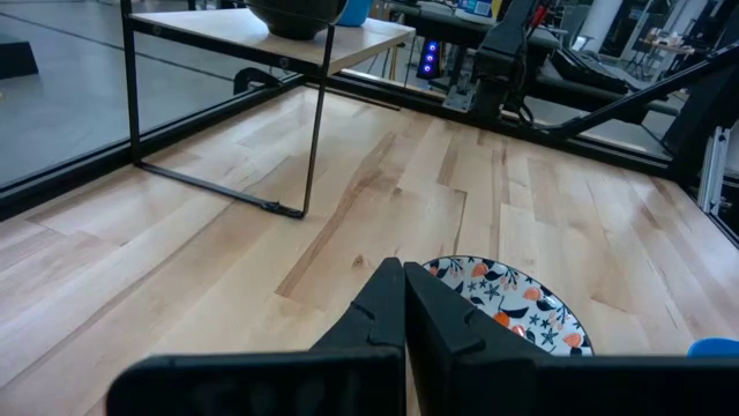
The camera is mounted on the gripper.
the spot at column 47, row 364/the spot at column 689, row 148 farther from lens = The spot at column 689, row 148.
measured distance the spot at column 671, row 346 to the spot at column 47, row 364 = 48.3 cm.
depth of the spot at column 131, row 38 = 35.0 cm.
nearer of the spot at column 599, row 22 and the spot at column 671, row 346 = The spot at column 671, row 346.
